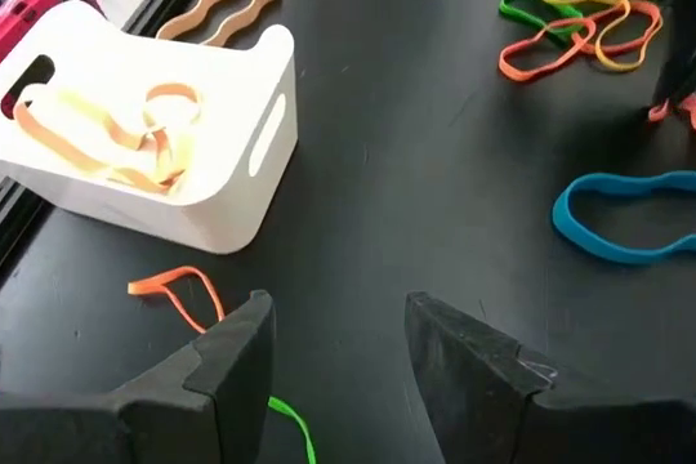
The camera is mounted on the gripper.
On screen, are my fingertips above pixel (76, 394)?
Yes.
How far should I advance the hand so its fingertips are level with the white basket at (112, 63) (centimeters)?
Approx. 24.7 centimeters.
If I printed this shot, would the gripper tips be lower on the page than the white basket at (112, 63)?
Yes.
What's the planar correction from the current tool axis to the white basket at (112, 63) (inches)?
Shift 6.2 inches left and 2.8 inches up.
